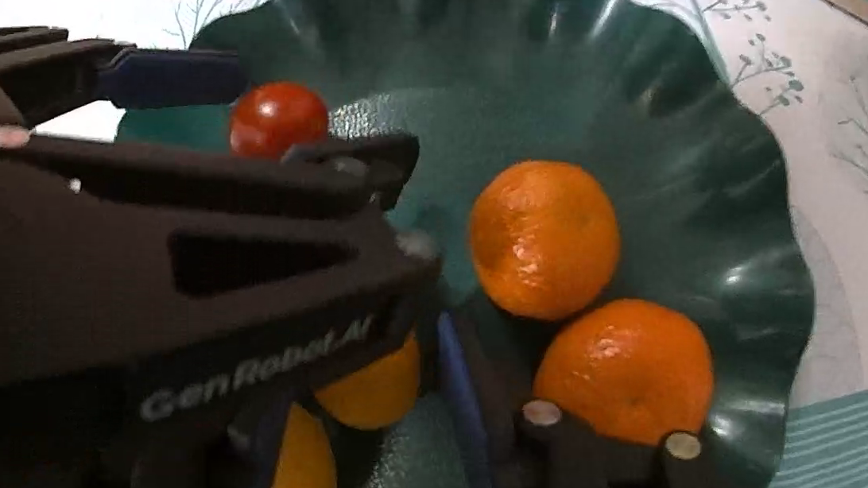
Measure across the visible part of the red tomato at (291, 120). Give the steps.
Physical size ≈ 3.2 cm
Edges: (230, 120), (328, 120)
Size in pixels = 328 - 230 = 98 px
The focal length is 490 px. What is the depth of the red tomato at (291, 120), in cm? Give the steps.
Distance = focal length · physical size / size in pixels = 490 · 3.2 / 98 = 16.0 cm
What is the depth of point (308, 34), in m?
0.175
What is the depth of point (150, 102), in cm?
13.7
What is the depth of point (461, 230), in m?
0.144
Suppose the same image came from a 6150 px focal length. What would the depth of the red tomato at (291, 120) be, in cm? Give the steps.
Distance = focal length · physical size / size in pixels = 6150 · 3.2 / 98 = 200.8 cm
